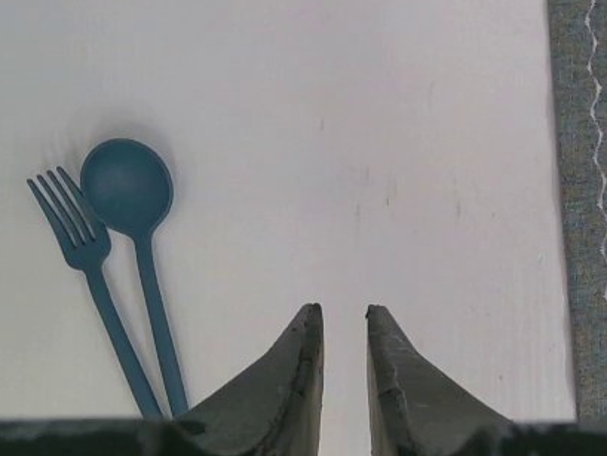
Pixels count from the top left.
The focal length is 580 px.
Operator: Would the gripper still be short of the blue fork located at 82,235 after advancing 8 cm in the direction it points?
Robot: yes
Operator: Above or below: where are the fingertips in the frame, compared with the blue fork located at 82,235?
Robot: below
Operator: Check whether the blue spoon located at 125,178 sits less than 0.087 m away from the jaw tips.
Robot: no
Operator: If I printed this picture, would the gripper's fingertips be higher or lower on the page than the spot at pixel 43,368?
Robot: higher
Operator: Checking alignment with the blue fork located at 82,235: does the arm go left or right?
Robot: left
